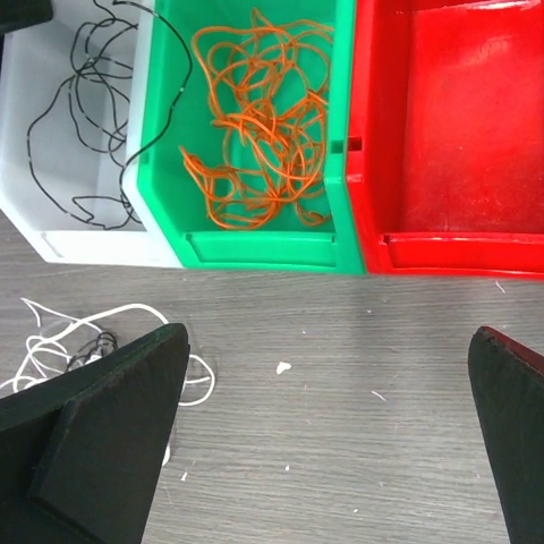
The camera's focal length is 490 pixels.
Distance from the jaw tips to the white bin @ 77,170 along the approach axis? 7.6in
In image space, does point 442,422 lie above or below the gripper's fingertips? below
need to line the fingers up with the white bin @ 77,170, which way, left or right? left
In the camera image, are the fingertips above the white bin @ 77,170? no
